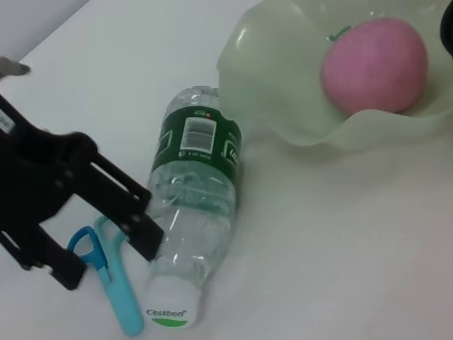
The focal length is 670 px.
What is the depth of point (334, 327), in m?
0.359
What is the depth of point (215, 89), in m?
0.485
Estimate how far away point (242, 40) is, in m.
0.504
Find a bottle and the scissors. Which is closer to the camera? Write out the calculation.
Bottle: pixel (194, 172), depth ≈ 42.7 cm
Scissors: pixel (105, 255), depth ≈ 49.0 cm
Depths: 42.7 < 49.0
Closer to the camera: bottle
